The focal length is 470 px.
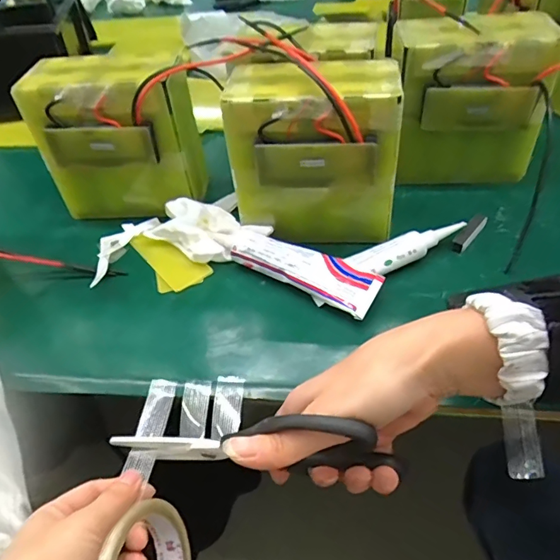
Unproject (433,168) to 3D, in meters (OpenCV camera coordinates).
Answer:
(0.159, -0.115, 0.482)

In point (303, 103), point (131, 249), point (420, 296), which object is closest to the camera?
point (303, 103)

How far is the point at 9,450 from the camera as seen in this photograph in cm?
33.4

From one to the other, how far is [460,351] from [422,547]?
31.20 inches

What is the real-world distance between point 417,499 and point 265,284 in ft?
2.197

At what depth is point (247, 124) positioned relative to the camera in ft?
1.207

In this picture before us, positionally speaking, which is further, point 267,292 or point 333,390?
point 267,292

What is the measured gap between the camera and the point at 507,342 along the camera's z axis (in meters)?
0.219

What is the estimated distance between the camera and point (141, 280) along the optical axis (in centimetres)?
42.9

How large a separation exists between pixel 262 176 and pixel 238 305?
11.0 centimetres

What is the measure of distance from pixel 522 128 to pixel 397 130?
158 mm

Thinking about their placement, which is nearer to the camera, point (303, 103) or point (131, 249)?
point (303, 103)

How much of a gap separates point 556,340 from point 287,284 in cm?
22.6

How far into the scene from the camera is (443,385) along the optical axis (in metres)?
0.235

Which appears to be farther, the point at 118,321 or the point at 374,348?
the point at 118,321

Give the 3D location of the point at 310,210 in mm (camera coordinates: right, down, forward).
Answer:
(30, -68, 455)

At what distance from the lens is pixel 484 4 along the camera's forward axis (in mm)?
628

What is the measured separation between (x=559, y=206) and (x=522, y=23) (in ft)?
0.556

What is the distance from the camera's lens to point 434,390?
239mm

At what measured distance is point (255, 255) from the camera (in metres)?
0.406

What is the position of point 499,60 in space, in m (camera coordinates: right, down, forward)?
(0.190, -0.190, 0.401)

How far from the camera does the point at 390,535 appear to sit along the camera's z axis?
872 millimetres

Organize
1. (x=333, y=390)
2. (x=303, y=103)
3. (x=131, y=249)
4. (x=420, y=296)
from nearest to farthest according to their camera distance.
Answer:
1. (x=333, y=390)
2. (x=303, y=103)
3. (x=420, y=296)
4. (x=131, y=249)
